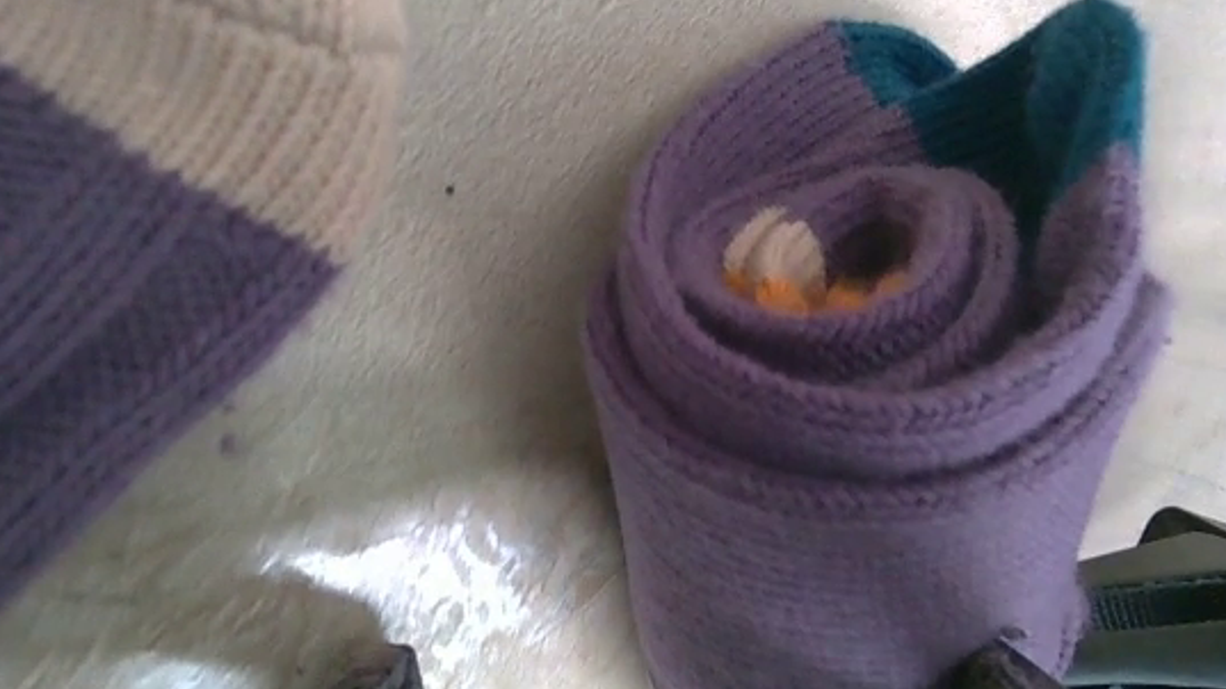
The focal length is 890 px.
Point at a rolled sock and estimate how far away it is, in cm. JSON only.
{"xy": [841, 496], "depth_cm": 7.5}
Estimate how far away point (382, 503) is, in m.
0.092
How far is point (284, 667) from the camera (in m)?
0.089
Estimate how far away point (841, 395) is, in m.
0.072
